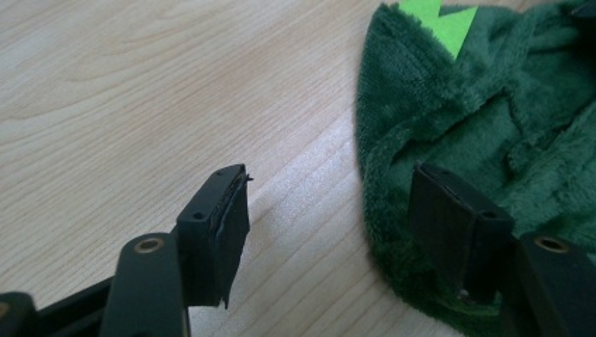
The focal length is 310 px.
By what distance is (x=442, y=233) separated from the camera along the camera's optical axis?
7.8 centimetres

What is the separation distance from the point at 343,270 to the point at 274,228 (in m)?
0.03

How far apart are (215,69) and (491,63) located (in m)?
0.12

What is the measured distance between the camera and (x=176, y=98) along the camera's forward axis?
0.14m

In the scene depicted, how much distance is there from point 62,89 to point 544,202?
201 mm

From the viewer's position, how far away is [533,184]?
9.6cm

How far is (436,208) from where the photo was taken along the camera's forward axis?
8.1cm

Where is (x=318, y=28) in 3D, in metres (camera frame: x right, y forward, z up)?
(0.010, 0.154, 0.071)

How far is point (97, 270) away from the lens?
0.398 ft

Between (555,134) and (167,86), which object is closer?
(555,134)

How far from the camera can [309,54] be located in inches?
5.89

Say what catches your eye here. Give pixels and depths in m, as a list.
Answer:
- hood (492, 106): 0.116 m

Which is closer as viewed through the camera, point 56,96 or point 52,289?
point 52,289

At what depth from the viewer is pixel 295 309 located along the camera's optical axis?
0.12 meters

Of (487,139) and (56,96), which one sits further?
(56,96)

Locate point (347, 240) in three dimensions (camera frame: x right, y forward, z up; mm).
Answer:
(20, 125, -30)

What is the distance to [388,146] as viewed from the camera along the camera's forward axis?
10.7 centimetres
